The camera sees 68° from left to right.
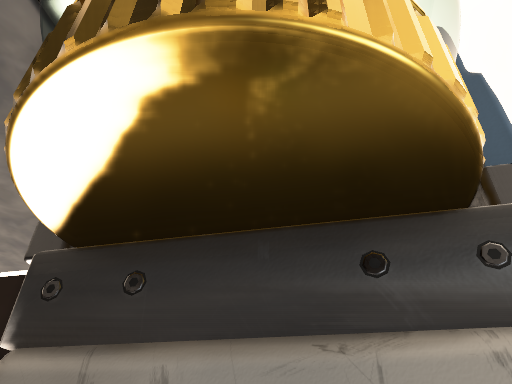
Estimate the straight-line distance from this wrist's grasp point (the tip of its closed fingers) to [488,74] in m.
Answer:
0.286

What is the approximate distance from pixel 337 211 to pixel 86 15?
4.7 cm

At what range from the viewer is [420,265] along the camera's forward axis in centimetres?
6.0

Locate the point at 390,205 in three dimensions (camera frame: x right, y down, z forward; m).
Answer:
(0.023, 0.002, 0.065)

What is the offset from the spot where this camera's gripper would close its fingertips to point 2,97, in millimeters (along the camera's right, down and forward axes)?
(-233, -55, 211)

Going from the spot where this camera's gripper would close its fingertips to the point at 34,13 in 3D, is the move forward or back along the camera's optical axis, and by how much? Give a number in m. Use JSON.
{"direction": "forward", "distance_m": 0.146}

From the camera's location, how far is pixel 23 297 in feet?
0.244

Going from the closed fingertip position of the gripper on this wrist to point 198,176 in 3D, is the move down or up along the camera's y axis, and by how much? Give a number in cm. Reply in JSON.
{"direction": "down", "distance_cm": 2.7}

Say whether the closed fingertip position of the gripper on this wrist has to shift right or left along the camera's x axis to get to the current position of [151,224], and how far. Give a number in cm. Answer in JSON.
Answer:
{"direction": "left", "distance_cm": 2.5}

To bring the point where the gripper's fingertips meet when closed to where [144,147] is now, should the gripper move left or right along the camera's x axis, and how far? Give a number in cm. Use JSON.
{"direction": "left", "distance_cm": 2.1}

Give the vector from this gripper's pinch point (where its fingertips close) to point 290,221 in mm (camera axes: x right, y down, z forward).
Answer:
(1, 35, -58)

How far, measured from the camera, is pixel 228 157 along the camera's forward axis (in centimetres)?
5.5

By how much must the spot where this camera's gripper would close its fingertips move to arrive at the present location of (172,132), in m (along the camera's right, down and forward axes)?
(-0.017, 0.022, -0.077)

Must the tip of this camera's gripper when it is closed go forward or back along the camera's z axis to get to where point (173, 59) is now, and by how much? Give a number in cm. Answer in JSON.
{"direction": "back", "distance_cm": 8.6}

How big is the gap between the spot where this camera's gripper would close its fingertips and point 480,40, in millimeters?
259

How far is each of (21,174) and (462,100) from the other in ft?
0.210

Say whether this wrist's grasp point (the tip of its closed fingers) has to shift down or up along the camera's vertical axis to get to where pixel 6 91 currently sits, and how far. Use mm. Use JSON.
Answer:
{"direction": "up", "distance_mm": 59}

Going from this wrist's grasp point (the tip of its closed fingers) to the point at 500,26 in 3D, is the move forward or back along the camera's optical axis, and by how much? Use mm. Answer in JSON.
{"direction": "forward", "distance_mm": 161}

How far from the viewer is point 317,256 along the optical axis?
65 millimetres

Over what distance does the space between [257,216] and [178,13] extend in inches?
1.49
